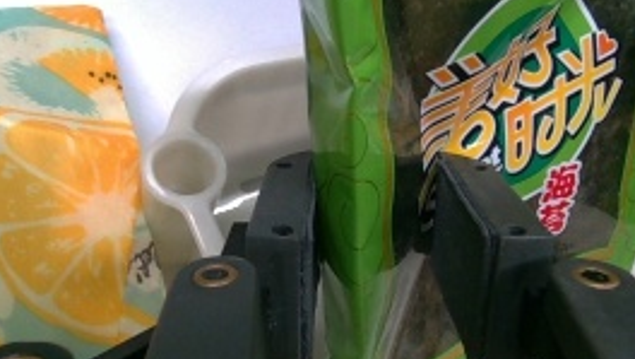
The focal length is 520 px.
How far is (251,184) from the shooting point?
0.148m

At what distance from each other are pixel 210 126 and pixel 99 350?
53mm

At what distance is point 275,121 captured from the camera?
0.141 m

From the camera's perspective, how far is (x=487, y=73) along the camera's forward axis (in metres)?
0.093

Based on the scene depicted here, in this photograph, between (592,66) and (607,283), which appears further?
(592,66)

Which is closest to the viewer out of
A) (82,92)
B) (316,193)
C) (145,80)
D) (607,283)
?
(607,283)

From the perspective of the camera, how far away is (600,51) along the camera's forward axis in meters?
0.103

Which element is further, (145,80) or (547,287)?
(145,80)

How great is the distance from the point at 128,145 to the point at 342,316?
0.195ft

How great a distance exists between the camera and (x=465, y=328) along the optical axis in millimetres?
80

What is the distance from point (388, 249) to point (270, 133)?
0.065 metres

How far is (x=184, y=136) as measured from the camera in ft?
0.355

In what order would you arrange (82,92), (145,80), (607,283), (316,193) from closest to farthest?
1. (607,283)
2. (316,193)
3. (82,92)
4. (145,80)

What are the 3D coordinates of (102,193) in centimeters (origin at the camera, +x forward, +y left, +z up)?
(10.7, 4.3, -0.3)

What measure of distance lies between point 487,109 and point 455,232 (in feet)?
0.086

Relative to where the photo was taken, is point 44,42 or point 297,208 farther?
point 44,42

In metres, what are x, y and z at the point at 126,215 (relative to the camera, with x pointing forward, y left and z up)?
(0.108, 0.039, -0.007)

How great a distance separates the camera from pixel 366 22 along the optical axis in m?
0.076

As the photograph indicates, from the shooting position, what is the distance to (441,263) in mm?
90

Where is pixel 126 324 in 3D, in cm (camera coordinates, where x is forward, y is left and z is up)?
(10.6, 3.8, -2.9)

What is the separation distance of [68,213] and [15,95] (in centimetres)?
3.1

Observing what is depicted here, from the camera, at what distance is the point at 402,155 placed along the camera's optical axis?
88 mm
